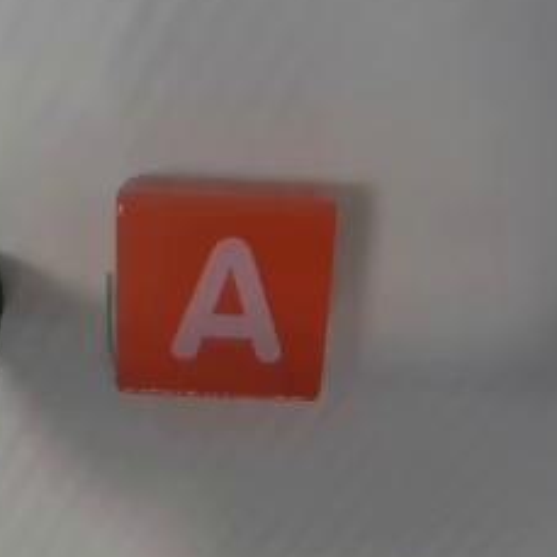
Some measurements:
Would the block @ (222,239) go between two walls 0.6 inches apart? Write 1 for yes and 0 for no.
0
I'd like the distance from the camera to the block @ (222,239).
Estimated at 4.2 inches.
